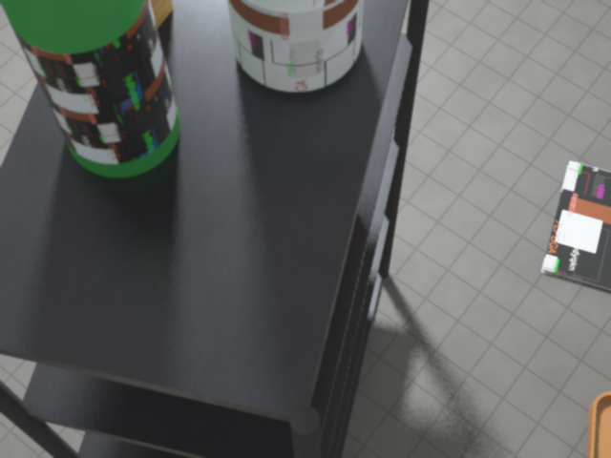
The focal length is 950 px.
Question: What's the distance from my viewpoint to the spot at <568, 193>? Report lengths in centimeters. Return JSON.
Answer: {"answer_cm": 120.3}

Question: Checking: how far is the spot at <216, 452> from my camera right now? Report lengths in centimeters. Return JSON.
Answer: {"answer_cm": 60.5}

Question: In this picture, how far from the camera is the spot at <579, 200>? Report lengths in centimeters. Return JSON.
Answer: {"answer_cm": 119.8}

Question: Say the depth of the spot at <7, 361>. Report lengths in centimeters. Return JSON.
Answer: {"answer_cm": 113.1}

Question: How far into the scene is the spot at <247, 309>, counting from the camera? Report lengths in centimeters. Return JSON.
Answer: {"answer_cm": 48.2}

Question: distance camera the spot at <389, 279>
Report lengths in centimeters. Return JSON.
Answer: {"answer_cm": 116.8}

